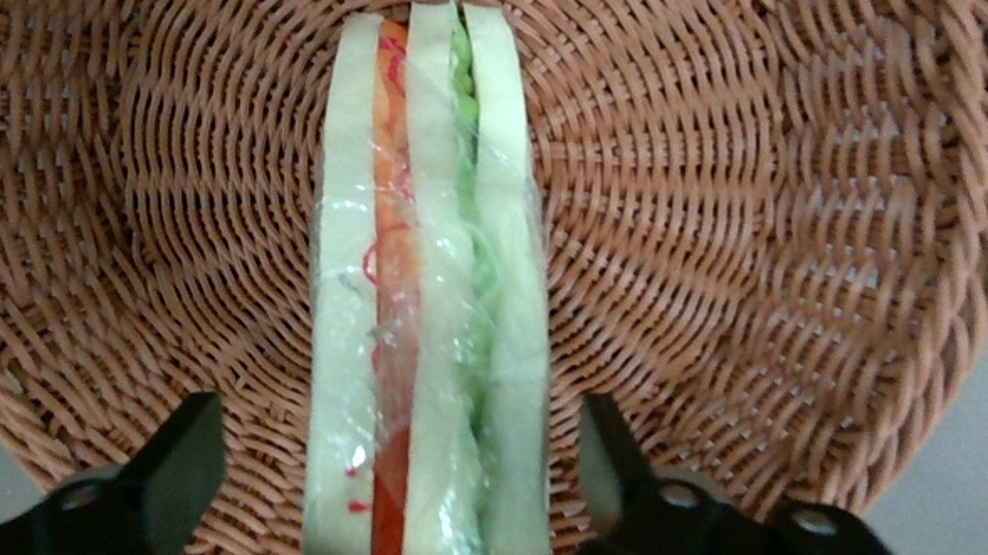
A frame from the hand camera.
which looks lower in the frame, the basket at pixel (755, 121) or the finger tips The finger tips are lower in the frame.
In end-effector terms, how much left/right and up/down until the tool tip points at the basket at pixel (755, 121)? Shift it 10.3 centimeters to the right and 6.9 centimeters up.
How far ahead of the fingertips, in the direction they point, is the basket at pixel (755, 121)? Approx. 4.5 centimeters.
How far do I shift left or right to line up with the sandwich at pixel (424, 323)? Close to 0.6 centimeters to the right.
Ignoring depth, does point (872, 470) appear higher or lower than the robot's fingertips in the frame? In the frame, point (872, 470) appears lower than the robot's fingertips.
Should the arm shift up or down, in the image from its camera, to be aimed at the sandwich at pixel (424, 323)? Head up to aim at the sandwich at pixel (424, 323).
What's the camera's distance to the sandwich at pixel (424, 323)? Looks like 13.1 centimeters.
